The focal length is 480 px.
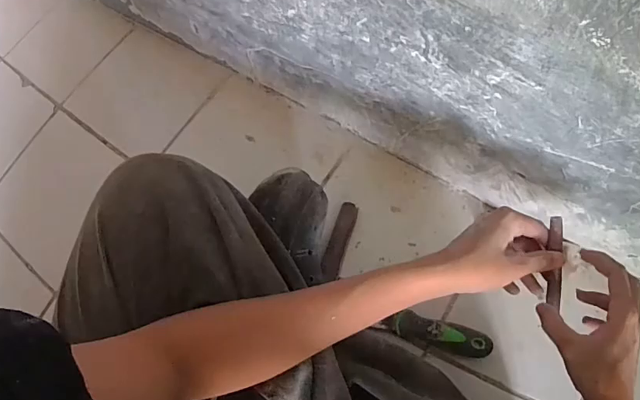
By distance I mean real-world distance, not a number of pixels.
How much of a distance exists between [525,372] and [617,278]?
0.701 feet

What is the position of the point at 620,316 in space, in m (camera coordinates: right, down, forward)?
(0.225, 0.096, 0.304)

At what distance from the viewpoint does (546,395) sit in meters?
0.48

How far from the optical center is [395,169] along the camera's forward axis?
1.954 feet

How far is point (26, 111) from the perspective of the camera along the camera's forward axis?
649 mm

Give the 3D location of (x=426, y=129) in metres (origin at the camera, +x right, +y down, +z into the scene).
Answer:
(0.115, -0.075, 0.505)

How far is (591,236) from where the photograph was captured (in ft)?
1.62

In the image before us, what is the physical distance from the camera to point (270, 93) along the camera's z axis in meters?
0.64

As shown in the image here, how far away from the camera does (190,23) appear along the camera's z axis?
60.9 cm

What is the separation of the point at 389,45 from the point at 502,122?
0.421 feet

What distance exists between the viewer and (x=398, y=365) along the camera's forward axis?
44.5 centimetres

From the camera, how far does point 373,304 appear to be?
0.34 m

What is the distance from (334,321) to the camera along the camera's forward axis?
0.33 metres

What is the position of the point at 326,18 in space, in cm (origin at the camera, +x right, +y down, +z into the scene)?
(0.6, -17.3, 43.8)
